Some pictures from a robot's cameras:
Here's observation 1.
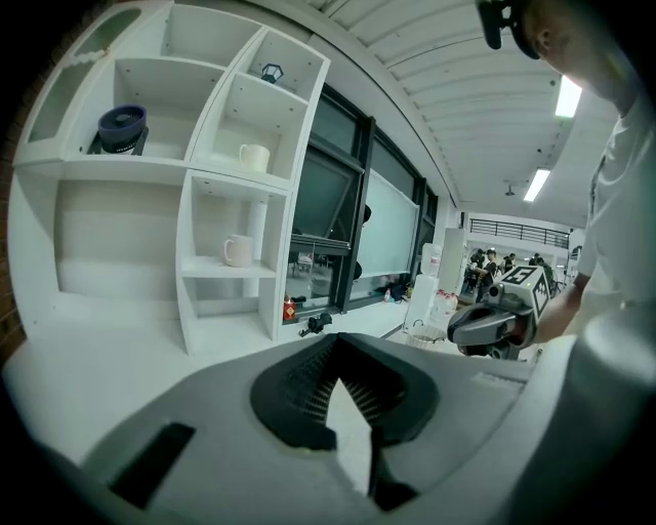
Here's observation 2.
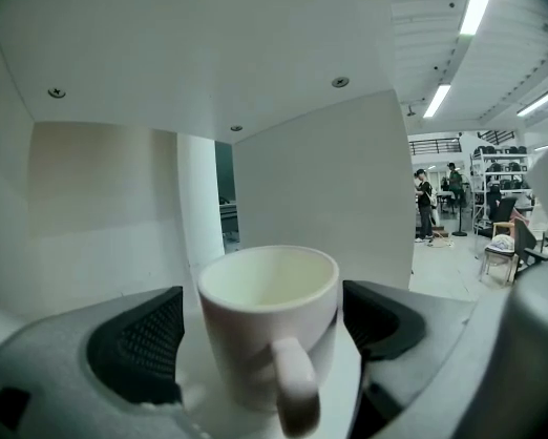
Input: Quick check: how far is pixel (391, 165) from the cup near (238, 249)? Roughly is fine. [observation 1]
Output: around 8 feet
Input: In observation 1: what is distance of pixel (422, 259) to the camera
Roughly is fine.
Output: around 7 feet
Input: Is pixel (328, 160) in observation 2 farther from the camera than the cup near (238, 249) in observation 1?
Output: no
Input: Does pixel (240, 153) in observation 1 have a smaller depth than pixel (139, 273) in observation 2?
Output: no
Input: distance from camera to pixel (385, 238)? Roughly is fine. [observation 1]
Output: around 7 feet
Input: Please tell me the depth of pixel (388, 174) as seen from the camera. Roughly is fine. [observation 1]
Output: around 6 feet
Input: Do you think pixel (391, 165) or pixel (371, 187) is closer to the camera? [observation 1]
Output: pixel (371, 187)
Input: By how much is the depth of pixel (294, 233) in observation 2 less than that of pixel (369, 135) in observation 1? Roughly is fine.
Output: 4 feet
